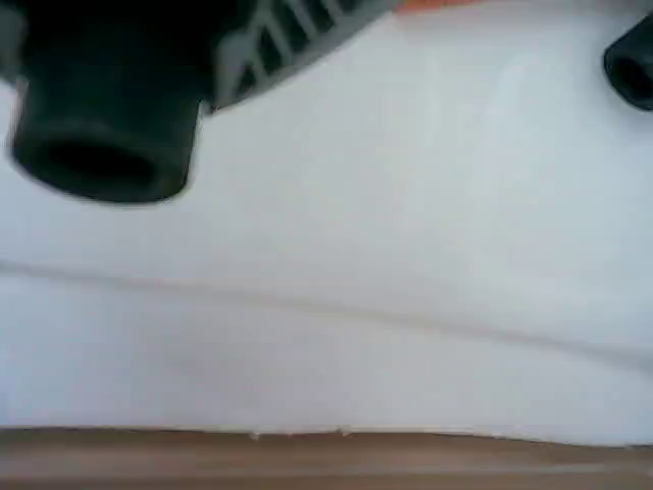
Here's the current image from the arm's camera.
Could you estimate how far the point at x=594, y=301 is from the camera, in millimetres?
189mm
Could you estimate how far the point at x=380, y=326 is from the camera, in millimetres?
207mm
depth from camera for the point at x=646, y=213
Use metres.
0.188m
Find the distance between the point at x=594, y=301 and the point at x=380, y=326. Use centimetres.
8.7cm
